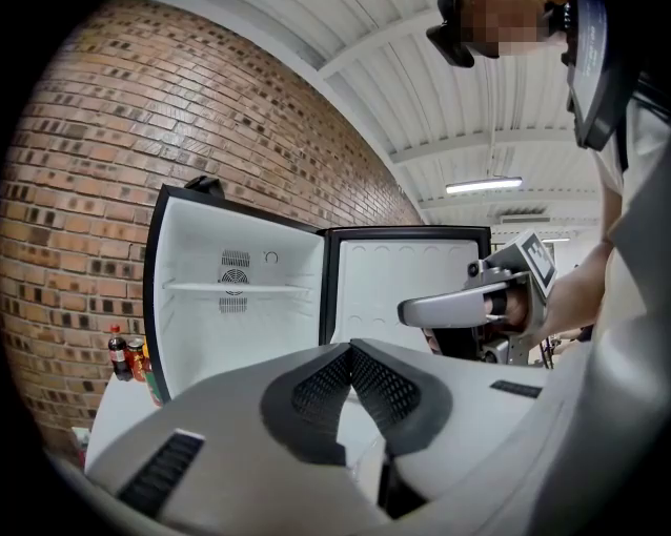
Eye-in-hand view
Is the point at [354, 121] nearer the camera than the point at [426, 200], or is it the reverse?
Comparing the point at [354, 121] and the point at [426, 200], the smaller distance from the camera belongs to the point at [354, 121].
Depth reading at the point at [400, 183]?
In this image, the depth of the point at [400, 183] is roughly 76.4 inches.
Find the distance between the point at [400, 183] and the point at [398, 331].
The distance from the point at [400, 183] to the point at [398, 331] is 87.0 inches.
